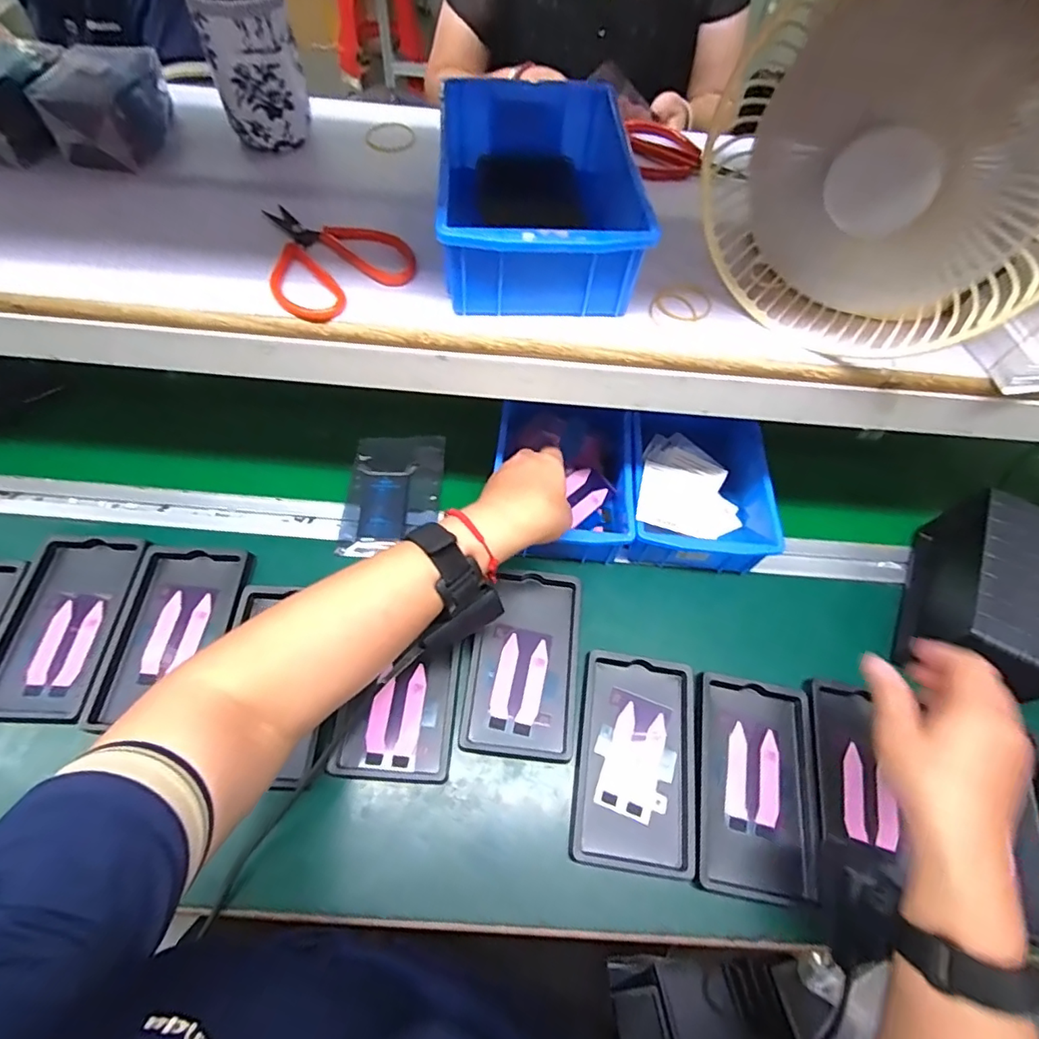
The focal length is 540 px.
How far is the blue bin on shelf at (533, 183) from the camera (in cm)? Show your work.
Opposite edges: (555, 82), (555, 317)
True size ≈ 16.8 cm
Size in pixels = 317 − 82 = 235 px
Depth = focal length × true size / size in pixels = 540 × 16.8 / 235 = 38.6 cm
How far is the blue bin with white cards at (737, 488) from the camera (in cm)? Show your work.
Opposite edges: (702, 416), (702, 570)
True size ≈ 15.6 cm
Size in pixels = 570 − 416 = 154 px
Depth = focal length × true size / size in pixels = 540 × 15.6 / 154 = 54.7 cm
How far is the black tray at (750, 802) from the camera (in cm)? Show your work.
Opposite edges: (759, 684), (756, 900)
True size ≈ 17.7 cm
Size in pixels = √((759 − 756)² + (900 − 684)²) = 216 px
Depth = focal length × true size / size in pixels = 540 × 17.7 / 216 = 44.2 cm
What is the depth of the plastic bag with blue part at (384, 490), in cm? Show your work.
Opposite edges: (365, 438), (364, 558)
True size ≈ 12.3 cm
Size in pixels = √((365 − 364)² + (558 − 438)²) = 120 px
Depth = focal length × true size / size in pixels = 540 × 12.3 / 120 = 55.4 cm
